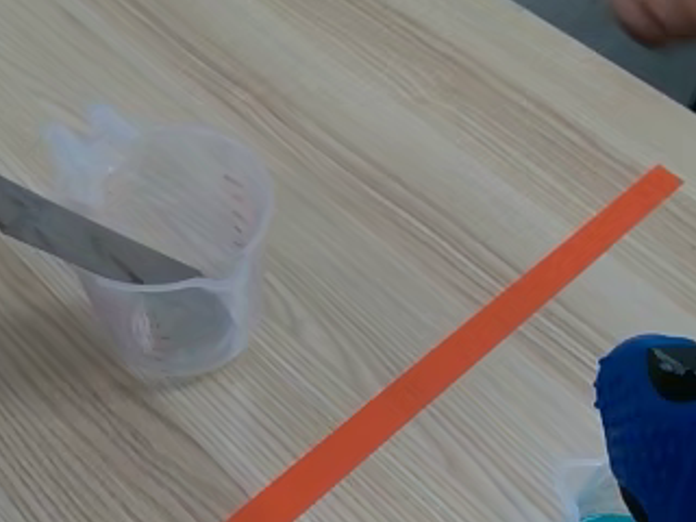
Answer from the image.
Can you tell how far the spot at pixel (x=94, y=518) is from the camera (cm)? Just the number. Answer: 35.1
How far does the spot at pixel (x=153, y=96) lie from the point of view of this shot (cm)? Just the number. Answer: 52.4
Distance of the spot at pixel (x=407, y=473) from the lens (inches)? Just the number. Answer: 15.0
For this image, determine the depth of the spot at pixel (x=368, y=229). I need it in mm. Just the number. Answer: 474
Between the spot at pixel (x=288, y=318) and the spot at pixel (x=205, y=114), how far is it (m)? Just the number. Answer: 0.158
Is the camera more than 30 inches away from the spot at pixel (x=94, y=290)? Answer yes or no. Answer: No.
